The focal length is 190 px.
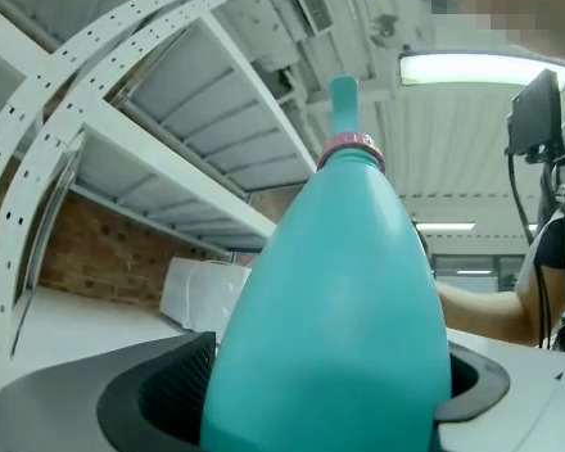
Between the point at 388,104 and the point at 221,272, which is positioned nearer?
the point at 221,272

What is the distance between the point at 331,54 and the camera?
120.4cm

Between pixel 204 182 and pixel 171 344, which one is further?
pixel 204 182

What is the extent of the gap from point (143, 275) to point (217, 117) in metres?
0.819

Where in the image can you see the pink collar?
(344, 141)

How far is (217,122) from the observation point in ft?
2.686

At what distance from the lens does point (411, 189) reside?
8.045 ft

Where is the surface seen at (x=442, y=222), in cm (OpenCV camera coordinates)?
(277.1, -8.5, 273.3)

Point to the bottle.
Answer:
[330,344]

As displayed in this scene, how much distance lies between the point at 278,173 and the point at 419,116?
1.503m

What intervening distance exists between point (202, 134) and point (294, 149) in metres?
0.472

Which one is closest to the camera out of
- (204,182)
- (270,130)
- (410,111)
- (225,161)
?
(204,182)

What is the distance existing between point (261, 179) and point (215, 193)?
778 mm

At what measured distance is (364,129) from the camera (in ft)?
5.850

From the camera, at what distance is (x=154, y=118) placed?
0.838m

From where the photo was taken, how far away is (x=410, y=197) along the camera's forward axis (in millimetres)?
2616

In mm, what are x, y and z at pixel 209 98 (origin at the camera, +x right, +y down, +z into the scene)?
(-300, -508, 696)

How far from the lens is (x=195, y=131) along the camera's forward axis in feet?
2.955

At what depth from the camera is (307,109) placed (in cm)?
156.1
